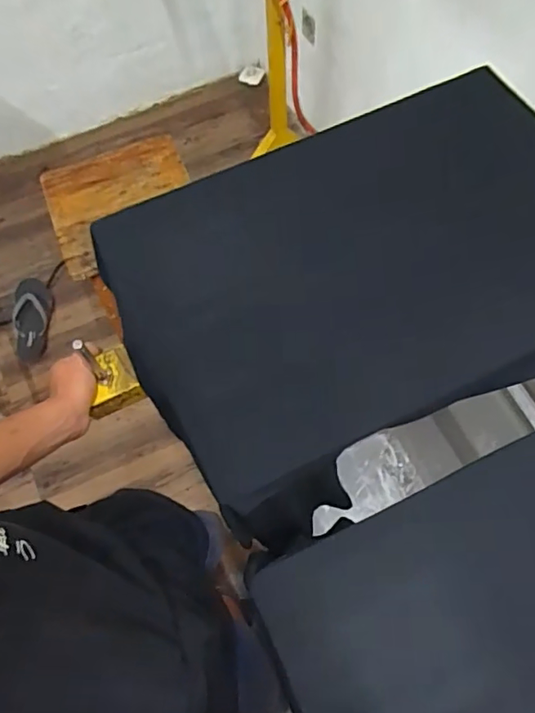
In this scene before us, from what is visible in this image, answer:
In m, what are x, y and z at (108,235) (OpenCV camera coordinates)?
(-0.201, -0.151, 0.676)

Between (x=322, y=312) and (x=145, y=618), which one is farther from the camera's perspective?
(x=322, y=312)

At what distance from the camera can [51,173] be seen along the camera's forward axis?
3.888ft

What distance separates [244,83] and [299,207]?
5.497 feet

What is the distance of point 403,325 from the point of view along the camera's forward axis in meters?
0.578

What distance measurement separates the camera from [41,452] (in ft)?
1.706

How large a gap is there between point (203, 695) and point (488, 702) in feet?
0.836

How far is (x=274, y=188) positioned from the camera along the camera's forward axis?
682 millimetres

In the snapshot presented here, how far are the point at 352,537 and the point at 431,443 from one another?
755 millimetres

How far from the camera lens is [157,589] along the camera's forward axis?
0.415m

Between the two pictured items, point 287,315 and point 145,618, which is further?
point 287,315

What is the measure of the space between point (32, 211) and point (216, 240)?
4.312ft

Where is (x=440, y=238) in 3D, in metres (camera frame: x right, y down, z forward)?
(0.189, -0.128, 0.582)

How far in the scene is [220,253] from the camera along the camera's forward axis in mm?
647

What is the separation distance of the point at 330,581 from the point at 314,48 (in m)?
1.755

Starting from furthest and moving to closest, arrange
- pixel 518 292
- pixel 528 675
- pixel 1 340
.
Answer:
pixel 1 340 > pixel 518 292 > pixel 528 675

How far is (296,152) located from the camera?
705mm

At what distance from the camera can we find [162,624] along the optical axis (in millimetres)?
386

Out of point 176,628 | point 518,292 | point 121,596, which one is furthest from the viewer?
point 518,292

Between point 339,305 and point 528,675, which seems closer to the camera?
point 528,675

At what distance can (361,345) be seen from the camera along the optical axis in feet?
1.876

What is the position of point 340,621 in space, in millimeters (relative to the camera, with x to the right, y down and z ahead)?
(68, 249, 469)

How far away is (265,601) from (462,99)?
0.715m
